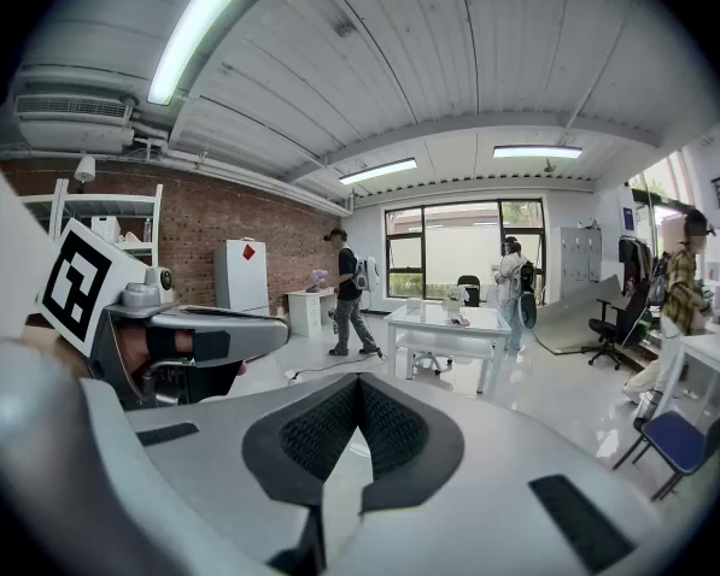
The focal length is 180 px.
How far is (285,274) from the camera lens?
323.0cm

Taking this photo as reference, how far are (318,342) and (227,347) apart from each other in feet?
9.416

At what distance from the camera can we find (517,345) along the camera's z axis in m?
2.020

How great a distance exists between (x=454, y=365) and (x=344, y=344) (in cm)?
136.9

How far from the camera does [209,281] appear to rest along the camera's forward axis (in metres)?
2.044

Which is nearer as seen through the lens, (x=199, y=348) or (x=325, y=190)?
(x=199, y=348)

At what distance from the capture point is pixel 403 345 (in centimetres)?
128.2

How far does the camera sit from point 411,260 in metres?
4.209

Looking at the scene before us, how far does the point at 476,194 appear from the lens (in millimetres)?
3057

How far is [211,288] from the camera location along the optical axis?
2.074 m

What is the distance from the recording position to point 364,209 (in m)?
4.351

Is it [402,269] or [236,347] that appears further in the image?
[402,269]

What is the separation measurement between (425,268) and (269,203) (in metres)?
3.466

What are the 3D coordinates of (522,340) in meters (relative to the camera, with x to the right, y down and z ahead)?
(2.580, 0.843, 2.270)

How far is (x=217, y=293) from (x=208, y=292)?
0.172 m

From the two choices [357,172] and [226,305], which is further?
[357,172]

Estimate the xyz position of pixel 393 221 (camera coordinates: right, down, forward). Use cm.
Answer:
(83.1, -165.3, 430.3)

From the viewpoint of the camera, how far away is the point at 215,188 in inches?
77.32

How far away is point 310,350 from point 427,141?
133.72 inches

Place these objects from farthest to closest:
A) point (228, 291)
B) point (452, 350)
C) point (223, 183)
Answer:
point (223, 183), point (228, 291), point (452, 350)

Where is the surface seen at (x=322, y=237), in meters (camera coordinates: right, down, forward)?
(-0.858, -1.147, 4.054)

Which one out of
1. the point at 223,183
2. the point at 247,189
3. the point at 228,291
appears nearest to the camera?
the point at 228,291

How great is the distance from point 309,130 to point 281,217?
63.40 inches
